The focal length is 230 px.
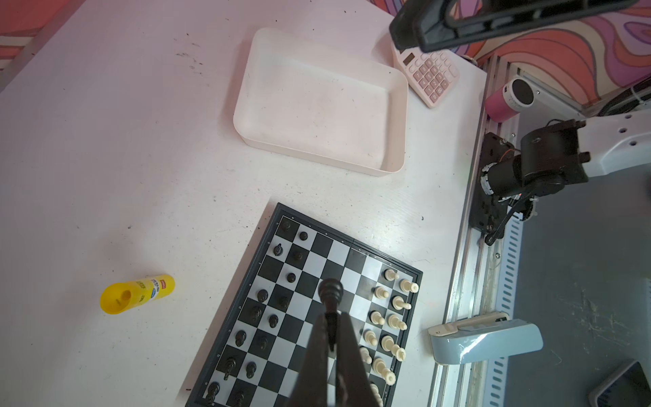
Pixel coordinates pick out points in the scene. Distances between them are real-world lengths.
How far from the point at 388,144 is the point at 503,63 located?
0.391 meters

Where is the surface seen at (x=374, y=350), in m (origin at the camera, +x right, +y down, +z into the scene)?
(0.066, 0.197, 0.321)

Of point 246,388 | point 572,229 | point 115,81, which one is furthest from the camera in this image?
point 572,229

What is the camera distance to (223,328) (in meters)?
0.283

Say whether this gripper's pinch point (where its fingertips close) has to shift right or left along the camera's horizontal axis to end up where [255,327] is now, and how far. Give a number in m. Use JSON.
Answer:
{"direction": "left", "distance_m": 0.092}

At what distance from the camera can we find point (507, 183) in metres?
0.390

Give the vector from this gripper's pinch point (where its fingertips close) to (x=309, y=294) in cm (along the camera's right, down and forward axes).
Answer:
(-2.5, 7.1, 22.1)

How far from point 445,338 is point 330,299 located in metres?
0.314

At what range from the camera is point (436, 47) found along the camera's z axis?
111 mm

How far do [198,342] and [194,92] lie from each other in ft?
1.109

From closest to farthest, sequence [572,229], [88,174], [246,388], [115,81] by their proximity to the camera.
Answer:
[246,388]
[88,174]
[115,81]
[572,229]

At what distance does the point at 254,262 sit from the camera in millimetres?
306

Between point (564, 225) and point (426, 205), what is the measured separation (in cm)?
32.7

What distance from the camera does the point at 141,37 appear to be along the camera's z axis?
1.171 feet

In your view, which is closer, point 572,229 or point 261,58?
point 261,58

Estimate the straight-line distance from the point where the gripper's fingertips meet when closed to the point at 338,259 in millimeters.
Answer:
243

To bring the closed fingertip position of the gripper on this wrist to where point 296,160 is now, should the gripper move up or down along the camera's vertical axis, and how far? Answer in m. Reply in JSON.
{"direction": "up", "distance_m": 0.111}

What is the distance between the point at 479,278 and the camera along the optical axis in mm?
406

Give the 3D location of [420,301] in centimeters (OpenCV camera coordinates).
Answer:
(15.2, 15.5, 37.3)

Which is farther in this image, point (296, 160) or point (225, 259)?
point (296, 160)

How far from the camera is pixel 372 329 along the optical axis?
32.6cm

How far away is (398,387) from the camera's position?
33.8 cm

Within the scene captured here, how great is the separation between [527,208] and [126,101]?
28.74 inches

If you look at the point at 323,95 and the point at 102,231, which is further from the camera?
the point at 323,95

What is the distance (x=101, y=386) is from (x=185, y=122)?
325 millimetres

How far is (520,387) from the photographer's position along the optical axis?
37.9cm

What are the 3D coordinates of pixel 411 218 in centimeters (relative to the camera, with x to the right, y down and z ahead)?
(14.6, 2.9, 40.0)
